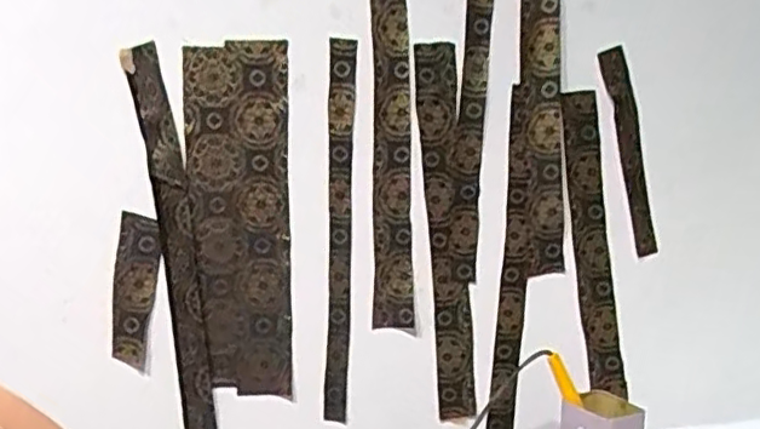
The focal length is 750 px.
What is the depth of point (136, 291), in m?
0.86
